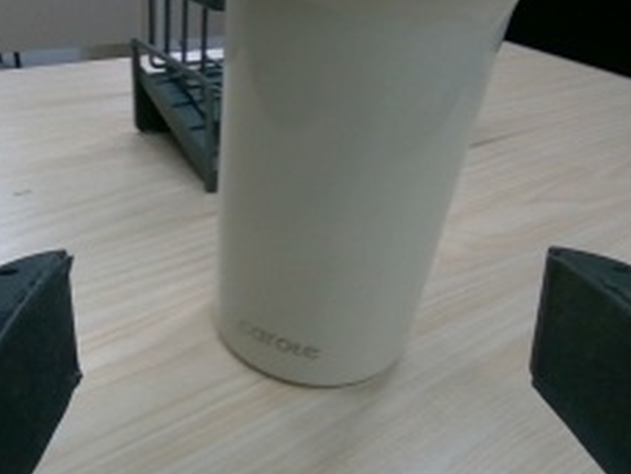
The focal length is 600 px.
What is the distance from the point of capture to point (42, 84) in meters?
0.444

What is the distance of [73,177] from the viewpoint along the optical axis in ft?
1.069

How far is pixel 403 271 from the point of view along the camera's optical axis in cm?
20.1

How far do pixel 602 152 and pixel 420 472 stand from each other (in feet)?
1.250

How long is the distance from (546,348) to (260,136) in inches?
4.08

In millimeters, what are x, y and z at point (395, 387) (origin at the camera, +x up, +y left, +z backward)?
(-56, -29, -228)

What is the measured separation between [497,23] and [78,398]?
17.2cm

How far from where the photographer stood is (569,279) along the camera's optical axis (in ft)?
0.305

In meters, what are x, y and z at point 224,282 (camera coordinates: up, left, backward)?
(-0.016, 0.033, -0.215)

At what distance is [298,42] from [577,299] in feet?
0.317

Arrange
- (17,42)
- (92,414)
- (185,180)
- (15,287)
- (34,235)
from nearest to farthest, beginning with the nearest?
(15,287)
(92,414)
(34,235)
(185,180)
(17,42)

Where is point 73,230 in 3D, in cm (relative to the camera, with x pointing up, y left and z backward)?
(0.3, 11.9, -28.3)

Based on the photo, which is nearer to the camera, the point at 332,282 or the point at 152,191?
the point at 332,282

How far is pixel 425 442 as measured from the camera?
208 mm

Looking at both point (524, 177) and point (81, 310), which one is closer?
point (81, 310)

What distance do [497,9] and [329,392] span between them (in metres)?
0.137

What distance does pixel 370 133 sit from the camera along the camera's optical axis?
166 mm

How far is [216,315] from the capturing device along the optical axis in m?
0.242

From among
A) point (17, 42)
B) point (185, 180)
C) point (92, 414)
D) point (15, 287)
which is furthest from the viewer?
point (17, 42)

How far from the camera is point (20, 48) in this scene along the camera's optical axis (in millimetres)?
1482

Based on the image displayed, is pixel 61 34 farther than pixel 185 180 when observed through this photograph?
Yes

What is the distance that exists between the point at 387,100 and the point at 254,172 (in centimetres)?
4.6

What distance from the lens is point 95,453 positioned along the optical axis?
17.8 cm
